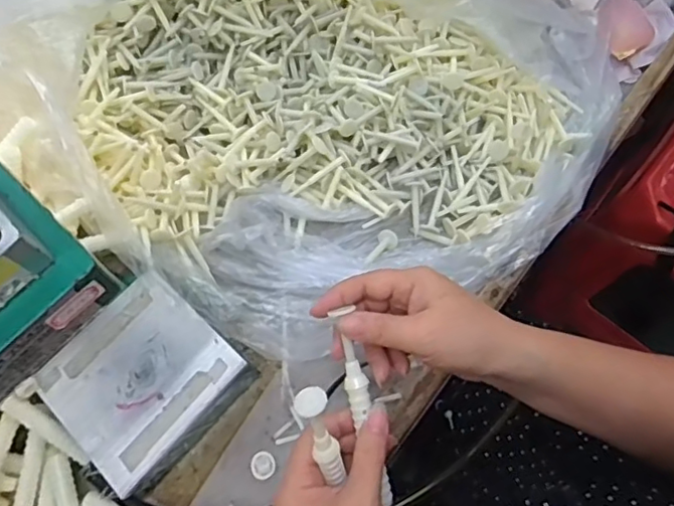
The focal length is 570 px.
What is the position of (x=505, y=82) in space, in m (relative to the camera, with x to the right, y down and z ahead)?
(0.176, -0.178, 0.567)

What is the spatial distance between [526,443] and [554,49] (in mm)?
376

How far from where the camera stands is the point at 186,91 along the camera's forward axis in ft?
1.91

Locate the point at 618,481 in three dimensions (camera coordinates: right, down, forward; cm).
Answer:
(19.6, 15.4, 41.8)

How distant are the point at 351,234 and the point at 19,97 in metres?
0.33

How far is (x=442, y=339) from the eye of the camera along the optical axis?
0.38m

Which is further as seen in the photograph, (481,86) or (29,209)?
(481,86)

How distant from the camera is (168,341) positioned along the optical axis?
486mm

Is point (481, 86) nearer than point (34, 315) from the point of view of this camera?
No

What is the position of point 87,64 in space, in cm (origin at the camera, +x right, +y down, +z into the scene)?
(-24.5, -18.8, 55.8)

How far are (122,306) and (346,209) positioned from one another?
20.7 centimetres

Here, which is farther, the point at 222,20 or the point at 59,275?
the point at 222,20

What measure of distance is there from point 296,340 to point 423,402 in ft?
0.40

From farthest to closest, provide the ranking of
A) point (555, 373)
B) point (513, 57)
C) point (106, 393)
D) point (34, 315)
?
point (513, 57), point (106, 393), point (555, 373), point (34, 315)

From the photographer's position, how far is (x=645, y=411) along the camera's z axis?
38.0 centimetres

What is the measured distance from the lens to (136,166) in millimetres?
546

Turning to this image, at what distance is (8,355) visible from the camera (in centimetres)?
25.7

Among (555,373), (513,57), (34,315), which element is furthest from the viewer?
(513,57)

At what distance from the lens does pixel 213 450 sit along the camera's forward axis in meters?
0.50

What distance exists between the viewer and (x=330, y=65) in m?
0.58

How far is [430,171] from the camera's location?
1.777 ft

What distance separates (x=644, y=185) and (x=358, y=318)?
515mm

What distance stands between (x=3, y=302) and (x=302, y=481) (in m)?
0.21
